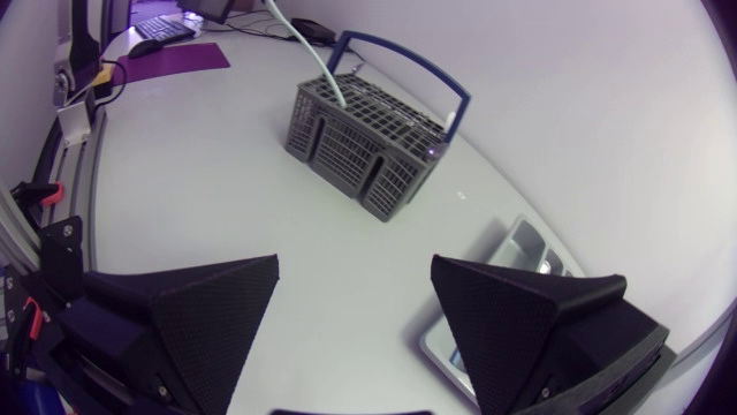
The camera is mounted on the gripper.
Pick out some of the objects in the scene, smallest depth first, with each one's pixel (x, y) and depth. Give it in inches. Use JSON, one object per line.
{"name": "gray cutlery tray", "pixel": [524, 248], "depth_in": 17.7}
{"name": "purple mouse pad", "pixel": [197, 57], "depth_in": 22.5}

